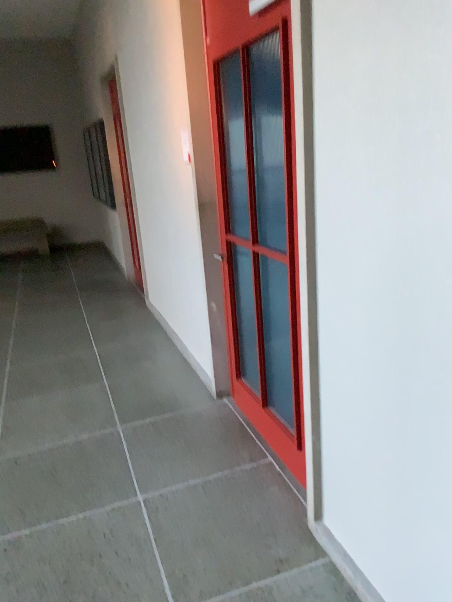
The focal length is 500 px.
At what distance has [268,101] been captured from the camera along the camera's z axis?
3.49 meters

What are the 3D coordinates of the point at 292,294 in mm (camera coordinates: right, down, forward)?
(250, -2, 1862)

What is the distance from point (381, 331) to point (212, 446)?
4.98 ft

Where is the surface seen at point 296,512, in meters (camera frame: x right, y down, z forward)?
(0.31, 0.95, 2.16)

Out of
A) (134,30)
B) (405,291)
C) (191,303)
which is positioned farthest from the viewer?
(134,30)

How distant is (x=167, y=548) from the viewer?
6.69ft

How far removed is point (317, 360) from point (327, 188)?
63cm

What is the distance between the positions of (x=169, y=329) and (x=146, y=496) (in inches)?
82.5

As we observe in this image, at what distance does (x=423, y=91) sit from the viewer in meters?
1.13

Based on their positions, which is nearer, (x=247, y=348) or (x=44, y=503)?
(x=44, y=503)

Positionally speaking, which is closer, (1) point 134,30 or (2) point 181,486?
(2) point 181,486

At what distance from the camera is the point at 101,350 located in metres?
4.06

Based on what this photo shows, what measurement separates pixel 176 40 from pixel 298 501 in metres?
2.57

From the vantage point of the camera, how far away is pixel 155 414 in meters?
3.05

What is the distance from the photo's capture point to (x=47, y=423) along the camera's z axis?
9.96ft

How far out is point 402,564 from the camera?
5.04 feet

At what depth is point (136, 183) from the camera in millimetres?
4879

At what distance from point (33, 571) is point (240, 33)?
239 cm

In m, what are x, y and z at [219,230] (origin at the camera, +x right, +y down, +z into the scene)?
(-0.03, -0.36, 2.83)

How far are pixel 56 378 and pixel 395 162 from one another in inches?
119

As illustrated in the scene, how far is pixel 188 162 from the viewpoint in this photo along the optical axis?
2889mm

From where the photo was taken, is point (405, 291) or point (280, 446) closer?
point (405, 291)

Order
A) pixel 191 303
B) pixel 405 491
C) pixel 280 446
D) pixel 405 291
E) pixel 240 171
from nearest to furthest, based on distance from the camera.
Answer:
pixel 405 291 → pixel 405 491 → pixel 280 446 → pixel 240 171 → pixel 191 303
